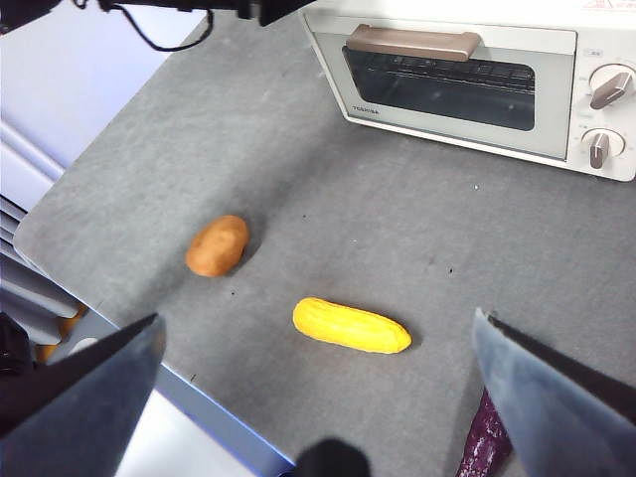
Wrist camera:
[request] How far left/right, up/down and in/out from the fingertips is the eggplant at pixel (x=486, y=443)?
Options: right 13.5 centimetres, up 22.7 centimetres, forward 17.4 centimetres | right 13.5 centimetres, down 22.7 centimetres, forward 17.4 centimetres | left 13.5 centimetres, up 22.7 centimetres, forward 17.4 centimetres | left 13.5 centimetres, down 22.7 centimetres, forward 17.4 centimetres
[reply] right 13.5 centimetres, down 22.7 centimetres, forward 17.4 centimetres
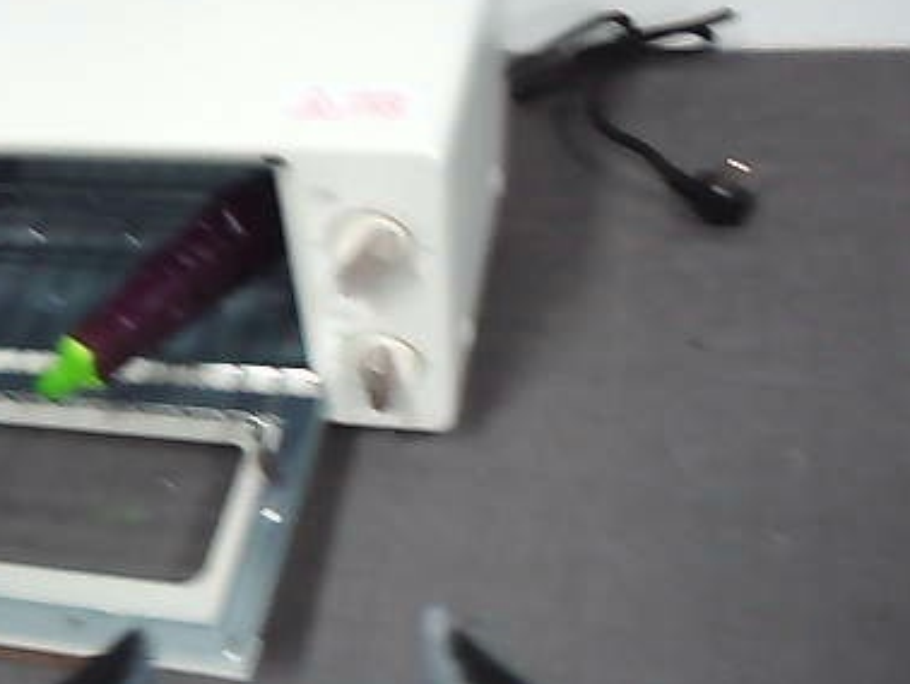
[request] How far left/right, up/down and in/out from the fingertips is the oven at pixel (x=232, y=61)?
Options: left 2.8 centimetres, up 5.7 centimetres, forward 38.3 centimetres | left 2.8 centimetres, down 5.7 centimetres, forward 38.3 centimetres | right 2.8 centimetres, up 5.7 centimetres, forward 38.3 centimetres | right 2.8 centimetres, down 5.7 centimetres, forward 38.3 centimetres
[reply] left 2.8 centimetres, up 5.7 centimetres, forward 38.3 centimetres
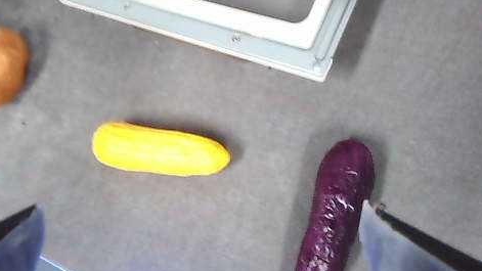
[request] How far left/right, up/down and in/out from the fingertips is the dark purple eggplant at pixel (x=334, y=232)?
Options: right 9.6 centimetres, down 13.1 centimetres, forward 18.5 centimetres | right 9.6 centimetres, up 13.1 centimetres, forward 18.5 centimetres | left 9.6 centimetres, up 13.1 centimetres, forward 18.5 centimetres | left 9.6 centimetres, down 13.1 centimetres, forward 18.5 centimetres
[reply] right 9.6 centimetres, down 13.1 centimetres, forward 18.5 centimetres
